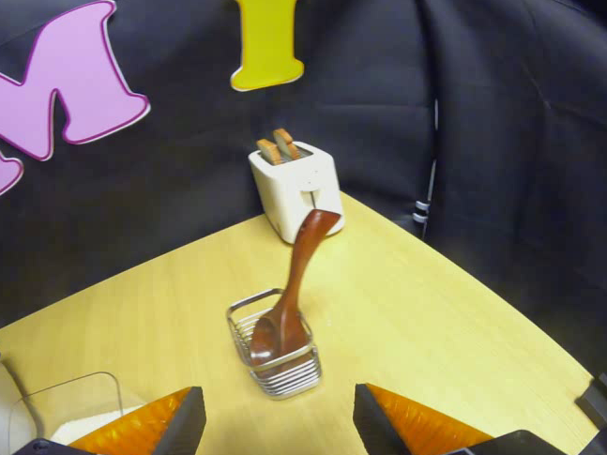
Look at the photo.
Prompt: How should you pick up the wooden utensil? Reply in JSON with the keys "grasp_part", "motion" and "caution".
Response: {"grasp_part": "upper part of the handle", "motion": "close gently, then lift straight up", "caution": "avoid dragging the wire basket along"}

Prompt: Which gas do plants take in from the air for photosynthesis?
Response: Carbon dioxide

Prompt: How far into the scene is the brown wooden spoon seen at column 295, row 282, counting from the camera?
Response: It's 28.0 cm away.

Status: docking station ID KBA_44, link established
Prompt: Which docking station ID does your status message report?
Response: The docking station ID is KBA_44.

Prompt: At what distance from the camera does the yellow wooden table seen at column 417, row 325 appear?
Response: 36.2 cm.

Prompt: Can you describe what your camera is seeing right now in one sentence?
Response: A light wooden table holds a small wire basket with a brown wooden spoon in it and a white toy toaster with toast, in front of a dark cloth with large pink and yellow letters, while orange and black gripper fingers show at the bottom.

